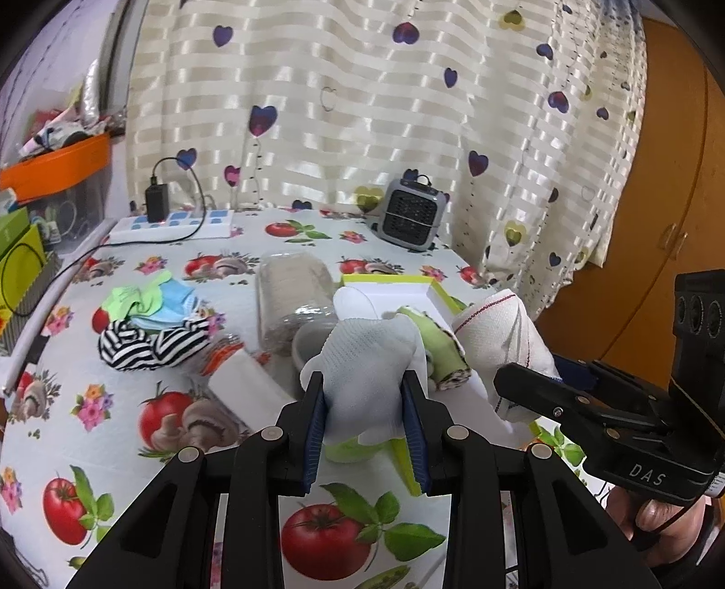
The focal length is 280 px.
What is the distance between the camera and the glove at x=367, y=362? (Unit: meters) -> 0.105 m or so.
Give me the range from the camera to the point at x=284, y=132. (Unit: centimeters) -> I'd say 47.3 cm.
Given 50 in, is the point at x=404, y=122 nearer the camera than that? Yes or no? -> yes
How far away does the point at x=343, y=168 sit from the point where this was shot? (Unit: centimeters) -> Its depth is about 57.6 cm.
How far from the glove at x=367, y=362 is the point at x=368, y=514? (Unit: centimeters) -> Just about 16.4 cm.
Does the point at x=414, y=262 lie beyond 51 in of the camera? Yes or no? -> no
